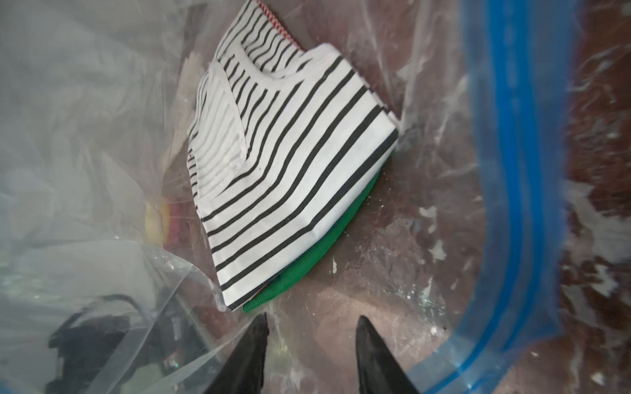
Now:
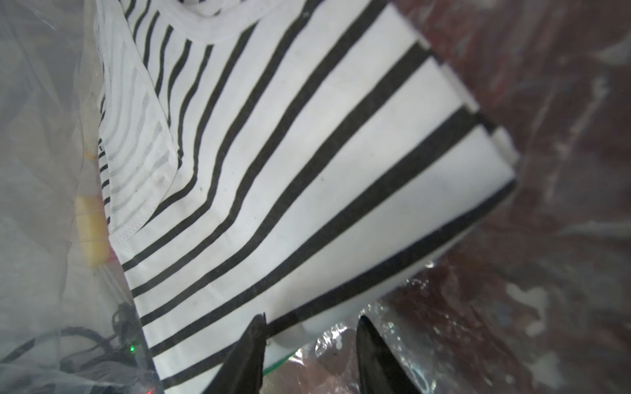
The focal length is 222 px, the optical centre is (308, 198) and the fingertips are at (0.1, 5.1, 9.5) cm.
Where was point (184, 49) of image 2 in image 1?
[262, 93]
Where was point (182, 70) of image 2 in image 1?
[260, 103]
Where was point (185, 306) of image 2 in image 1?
[243, 236]
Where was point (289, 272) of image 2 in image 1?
[308, 202]
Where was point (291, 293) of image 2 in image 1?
[307, 214]
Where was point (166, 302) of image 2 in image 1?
[230, 237]
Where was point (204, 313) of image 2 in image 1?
[255, 237]
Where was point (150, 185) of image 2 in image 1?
[227, 170]
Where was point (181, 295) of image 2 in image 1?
[240, 231]
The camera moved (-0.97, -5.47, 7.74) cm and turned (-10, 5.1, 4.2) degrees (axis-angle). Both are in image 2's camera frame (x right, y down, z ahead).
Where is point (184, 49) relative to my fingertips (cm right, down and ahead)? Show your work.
Match in image 1: (262, 93)
Lens distortion: small, but non-square pixels can throw off triangulation
Depth by eye ≈ 11.4 cm
Right of the camera ≈ -6.4 cm
Down from the camera ≈ -7.2 cm
Offset = (right, down, depth) − fingertips = (-6.4, -7.2, 11.4) − (0.1, 5.1, 9.5) = (-6.5, -12.3, 1.9) cm
Between the fingers? no
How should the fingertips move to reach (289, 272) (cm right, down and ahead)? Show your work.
Match in image 1: (308, 202)
Lens distortion: small
With the camera's turn undone = (308, 202) rotated by (10, -5.1, -4.2) degrees = (287, 164)
Disparity in y = 164 − 272 = -108 px
Pixels from centre = 164 − 198 = -34 px
Depth = (focal length × move down − pixels from centre × move ahead) / disparity = (222 × (-5.47) − (-34) × 7.74) / (-108) = (-1214.34 − (-263.16)) / (-108) = -951.18 / (-108) = 8.8 cm
Right of the camera = (x − centre x) × depth / focal length = (289 − 308) × 8.8 / 222 = -0.8 cm
Down from the camera = (y − centre y) × depth / focal length = (272 − 198) × 8.8 / 222 = 2.9 cm
Offset = (right, down, depth) − fingertips = (-0.8, 2.9, 8.8) − (0.1, 5.1, 9.5) = (-0.9, -2.2, -0.7) cm
Between the fingers? no
